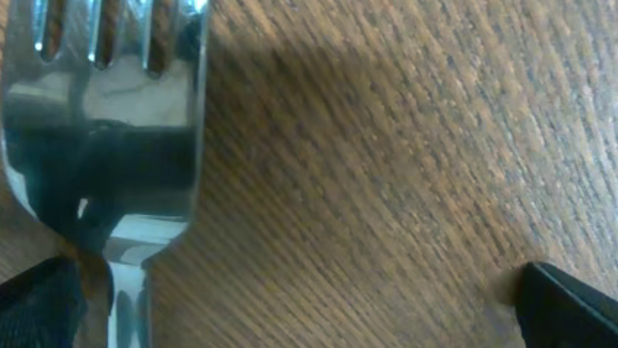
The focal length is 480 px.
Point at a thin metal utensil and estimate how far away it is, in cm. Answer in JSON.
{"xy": [100, 125], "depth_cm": 7.0}
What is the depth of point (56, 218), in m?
0.073
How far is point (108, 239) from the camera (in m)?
0.076
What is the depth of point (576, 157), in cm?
8.1
